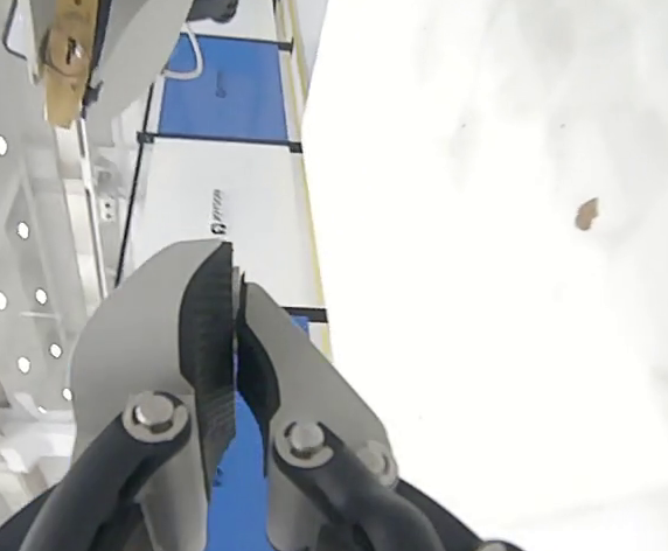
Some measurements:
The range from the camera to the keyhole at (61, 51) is 14 cm.
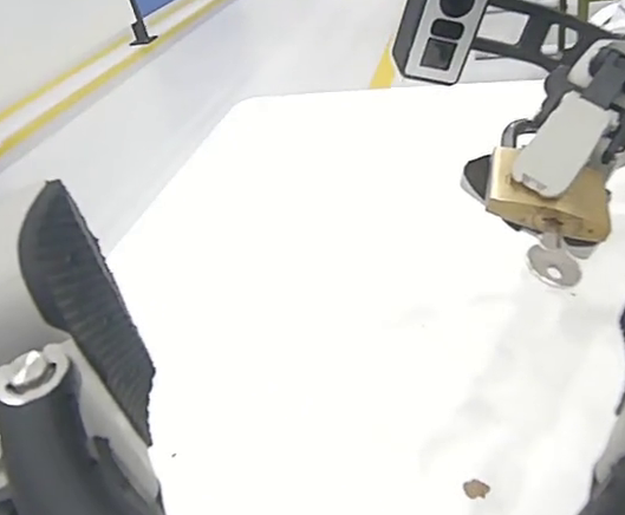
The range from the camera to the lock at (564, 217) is 19 cm.
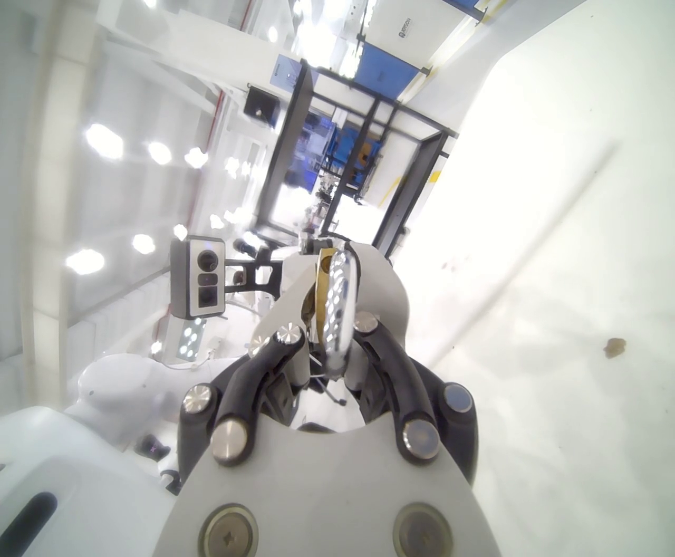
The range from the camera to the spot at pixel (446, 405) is 7 cm.
